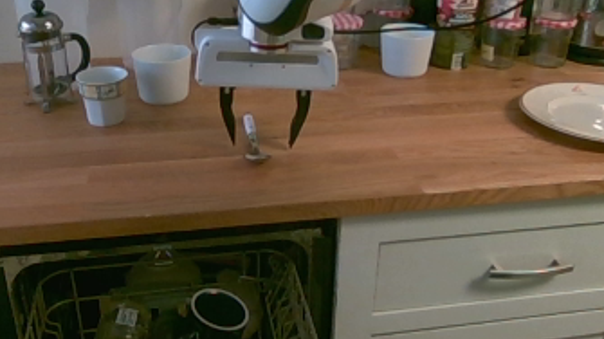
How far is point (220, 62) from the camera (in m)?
1.002
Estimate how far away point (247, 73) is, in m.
1.008
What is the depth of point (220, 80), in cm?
101.5
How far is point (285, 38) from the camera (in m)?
0.959
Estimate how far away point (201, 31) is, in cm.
99.6
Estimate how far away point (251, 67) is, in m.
1.004
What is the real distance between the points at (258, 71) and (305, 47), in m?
0.075
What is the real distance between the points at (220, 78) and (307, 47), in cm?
13.0
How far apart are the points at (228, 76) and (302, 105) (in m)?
0.115
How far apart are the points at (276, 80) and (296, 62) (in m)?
0.038
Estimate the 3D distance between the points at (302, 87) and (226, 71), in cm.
10.9
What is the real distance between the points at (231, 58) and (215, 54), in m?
0.023
